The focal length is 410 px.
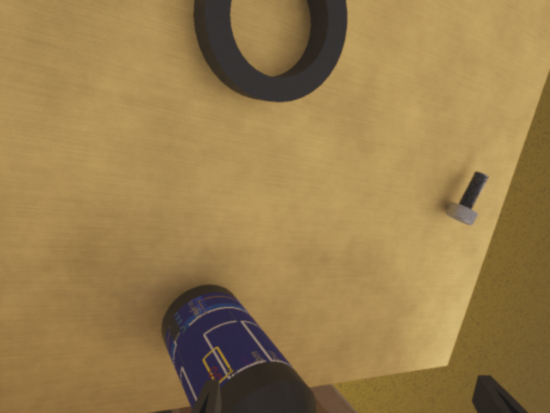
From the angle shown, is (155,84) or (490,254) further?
(490,254)

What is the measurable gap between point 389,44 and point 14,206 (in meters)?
0.32

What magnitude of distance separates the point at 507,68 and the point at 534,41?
4.7cm

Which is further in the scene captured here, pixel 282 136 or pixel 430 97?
pixel 430 97

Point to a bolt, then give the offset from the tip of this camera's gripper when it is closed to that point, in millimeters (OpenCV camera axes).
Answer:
(467, 200), offset (188, -49, 343)

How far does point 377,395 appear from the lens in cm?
158.4

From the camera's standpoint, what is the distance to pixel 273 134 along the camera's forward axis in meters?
0.33

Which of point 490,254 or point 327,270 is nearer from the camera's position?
point 327,270

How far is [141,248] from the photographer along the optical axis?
30.8 centimetres

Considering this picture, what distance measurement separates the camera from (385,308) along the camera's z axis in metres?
0.46

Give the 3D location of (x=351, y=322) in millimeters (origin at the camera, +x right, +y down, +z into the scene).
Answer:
(82, 123, 438)

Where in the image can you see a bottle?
(230, 355)

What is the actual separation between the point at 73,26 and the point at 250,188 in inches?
6.44

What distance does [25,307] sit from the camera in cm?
28.2

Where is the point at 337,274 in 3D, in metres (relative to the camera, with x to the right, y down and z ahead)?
(0.062, 0.067, 0.408)

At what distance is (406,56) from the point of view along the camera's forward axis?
371mm

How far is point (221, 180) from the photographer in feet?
1.06

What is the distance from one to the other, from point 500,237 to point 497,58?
4.723ft

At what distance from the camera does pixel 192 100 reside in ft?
0.96
